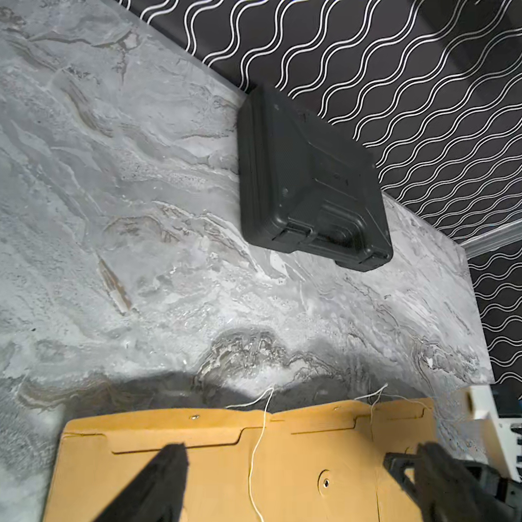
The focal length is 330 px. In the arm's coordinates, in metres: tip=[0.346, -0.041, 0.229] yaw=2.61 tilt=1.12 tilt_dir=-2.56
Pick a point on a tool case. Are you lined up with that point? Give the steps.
Tool case: pixel (310, 190)
Spot straight below the gripper: (105, 461)
Offset right in the image ≈ 0.137 m
Offset up in the image ≈ 0.265 m
Image right, in the arm's axes = (cos(yaw), sin(yaw)) = (cos(2.61), sin(2.61)) = (-0.862, 0.507)
Image up, in the arm's axes = (-sin(yaw), cos(yaw)) = (-0.507, -0.862)
Move = offset right × image right + offset up × image up = 0.137 × (-0.862, 0.507) + 0.265 × (-0.507, -0.862) = (-0.252, -0.159) m
Goal = tip + move = (0.346, -0.041) + (-0.252, -0.159) = (0.094, -0.200) m
Distance to move = √((-0.252)² + (-0.159)²) = 0.298 m
Lined up (within 0.02 m)? 0.298 ≥ 0.02, so no
